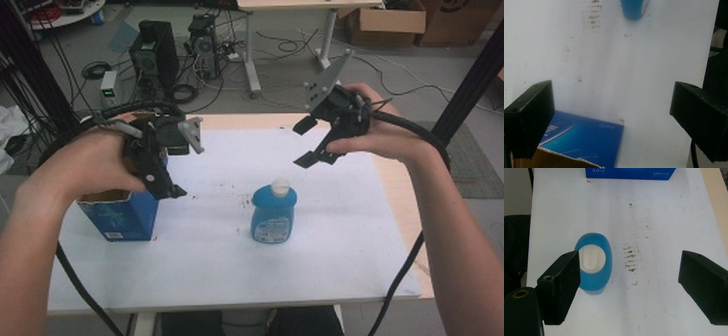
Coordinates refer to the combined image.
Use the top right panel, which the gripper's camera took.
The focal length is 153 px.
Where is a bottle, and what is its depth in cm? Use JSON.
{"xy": [634, 8], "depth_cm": 25.8}
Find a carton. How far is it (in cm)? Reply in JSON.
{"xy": [585, 139], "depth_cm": 25.4}
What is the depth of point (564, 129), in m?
0.28
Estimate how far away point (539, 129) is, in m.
0.08
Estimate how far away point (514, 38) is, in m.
0.40
